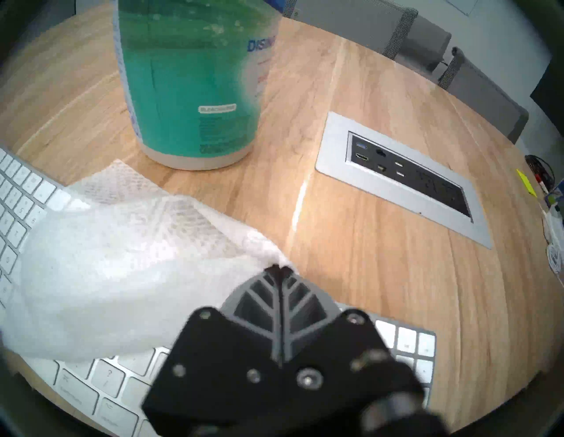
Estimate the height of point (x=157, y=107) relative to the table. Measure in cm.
around 5.7cm
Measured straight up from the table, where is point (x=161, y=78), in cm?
around 7.6cm
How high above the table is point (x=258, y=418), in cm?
around 8.5cm
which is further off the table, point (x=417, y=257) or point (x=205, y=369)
point (x=205, y=369)
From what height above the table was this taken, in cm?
around 13.8cm
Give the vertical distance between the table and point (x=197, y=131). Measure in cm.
around 4.2cm
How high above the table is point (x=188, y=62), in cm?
around 8.6cm
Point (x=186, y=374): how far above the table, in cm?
around 7.4cm
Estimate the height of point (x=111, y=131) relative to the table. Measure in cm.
around 0.0cm
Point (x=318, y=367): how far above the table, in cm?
around 8.2cm
